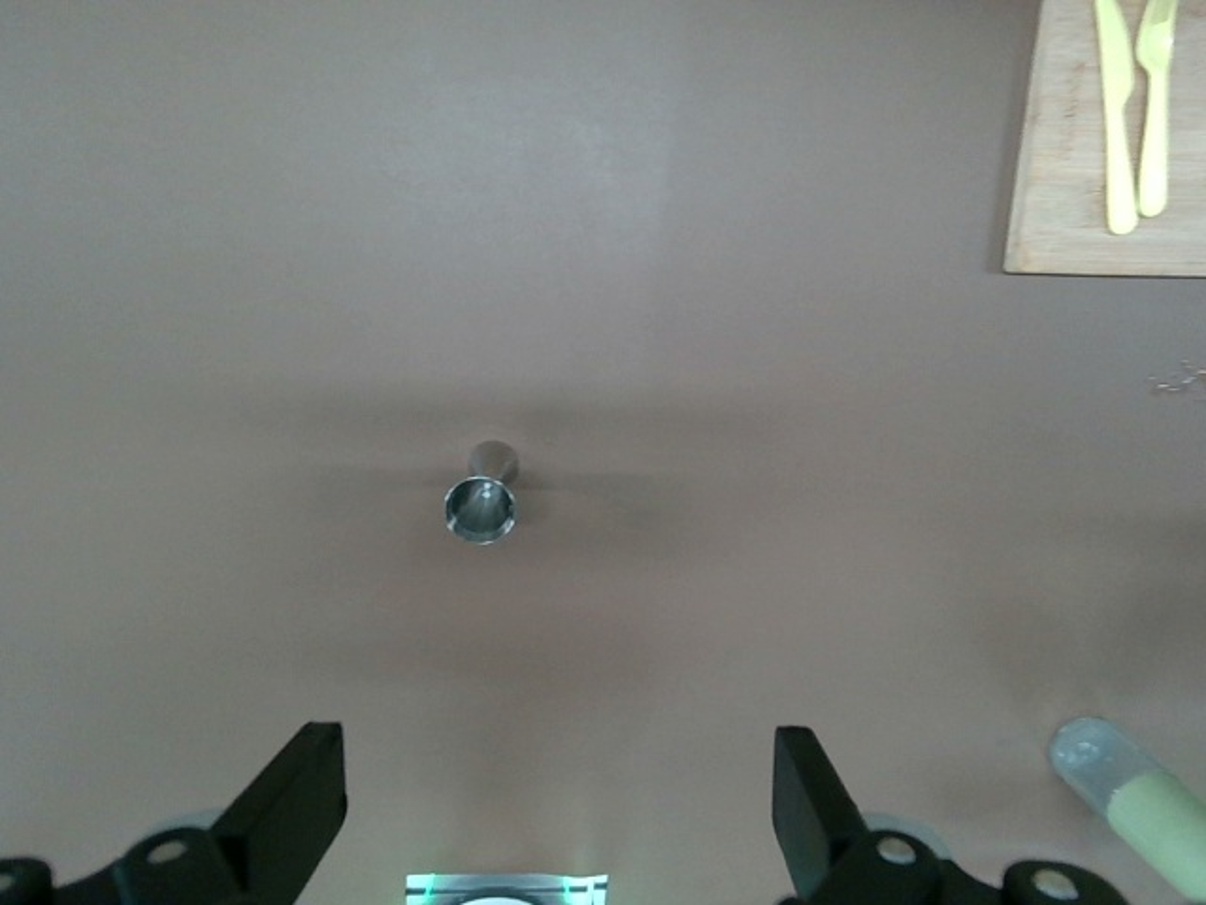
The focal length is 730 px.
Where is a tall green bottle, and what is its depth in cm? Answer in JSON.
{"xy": [1139, 802], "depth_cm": 63.4}
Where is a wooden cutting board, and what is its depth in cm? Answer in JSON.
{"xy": [1063, 210], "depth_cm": 56.0}
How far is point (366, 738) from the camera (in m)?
0.660
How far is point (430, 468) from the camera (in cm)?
59.5
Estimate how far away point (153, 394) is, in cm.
56.0
